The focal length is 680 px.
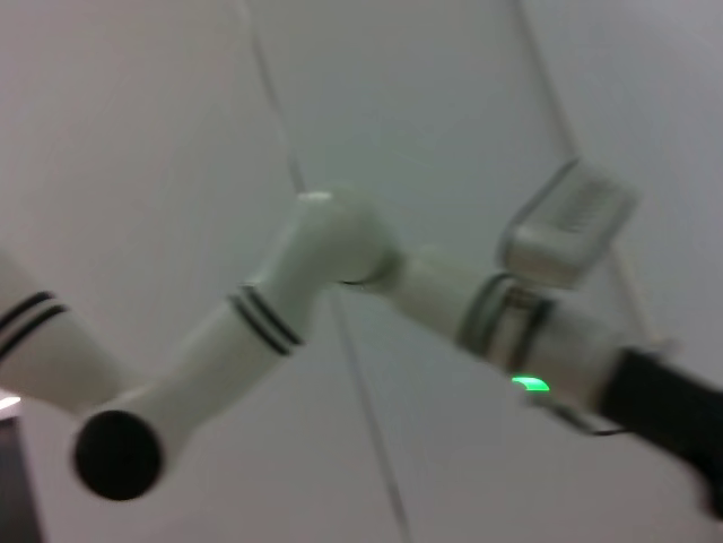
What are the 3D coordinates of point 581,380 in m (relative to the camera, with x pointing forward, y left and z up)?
(0.470, -0.145, -0.073)

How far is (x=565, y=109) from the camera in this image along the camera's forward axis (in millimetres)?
922

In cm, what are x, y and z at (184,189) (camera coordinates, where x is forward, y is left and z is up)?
(86.0, 23.1, 10.5)

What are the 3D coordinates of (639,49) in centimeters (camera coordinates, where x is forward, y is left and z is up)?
(78.8, -30.9, 25.6)

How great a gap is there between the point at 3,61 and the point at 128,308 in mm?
349

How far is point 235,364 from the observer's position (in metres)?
0.480

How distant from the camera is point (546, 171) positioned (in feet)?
2.948

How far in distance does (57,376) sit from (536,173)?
640 millimetres

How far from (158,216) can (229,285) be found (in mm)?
123

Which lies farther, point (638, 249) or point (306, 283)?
point (638, 249)

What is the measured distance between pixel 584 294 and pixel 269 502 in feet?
1.542

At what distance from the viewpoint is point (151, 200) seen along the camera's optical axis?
2.803 feet

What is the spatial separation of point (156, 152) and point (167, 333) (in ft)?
0.747

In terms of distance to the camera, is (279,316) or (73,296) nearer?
(279,316)

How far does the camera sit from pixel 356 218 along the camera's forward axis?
494 millimetres

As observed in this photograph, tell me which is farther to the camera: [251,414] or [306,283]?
[251,414]

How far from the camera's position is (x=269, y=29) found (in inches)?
35.23

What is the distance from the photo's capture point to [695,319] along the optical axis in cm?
79.0

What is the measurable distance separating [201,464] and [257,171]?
367 millimetres

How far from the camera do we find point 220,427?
83.5cm

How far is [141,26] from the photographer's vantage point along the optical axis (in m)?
0.884
